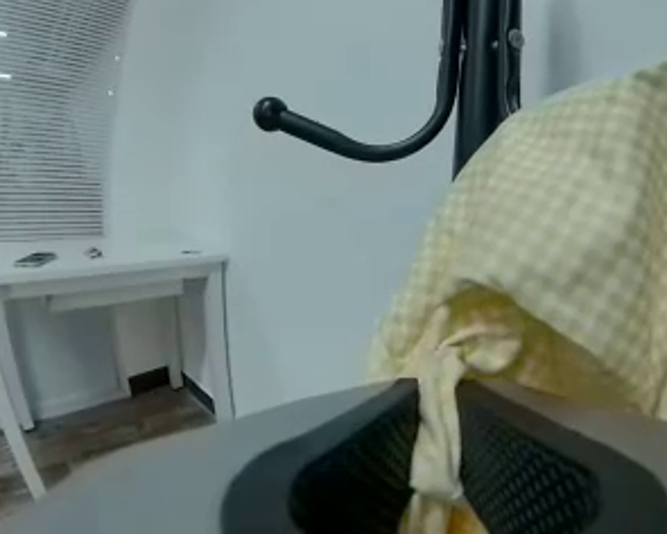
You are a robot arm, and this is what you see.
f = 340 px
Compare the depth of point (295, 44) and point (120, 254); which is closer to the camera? Point (295, 44).
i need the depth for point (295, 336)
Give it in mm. Approx. 1041 mm.
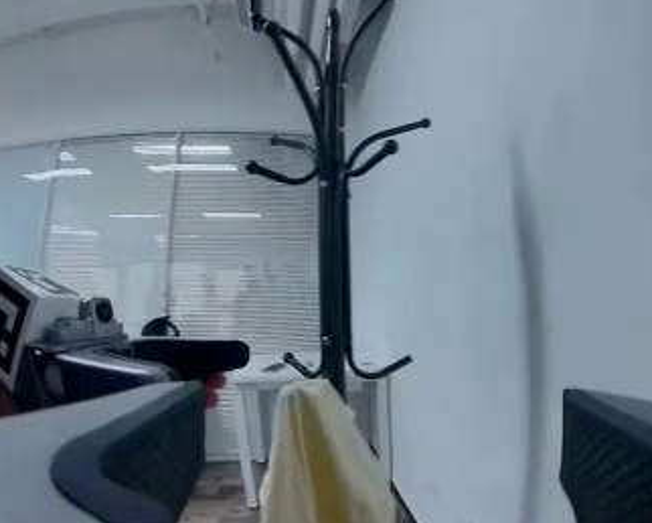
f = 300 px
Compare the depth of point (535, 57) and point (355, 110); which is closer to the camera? Point (535, 57).
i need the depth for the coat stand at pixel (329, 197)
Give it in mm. Approx. 495 mm.
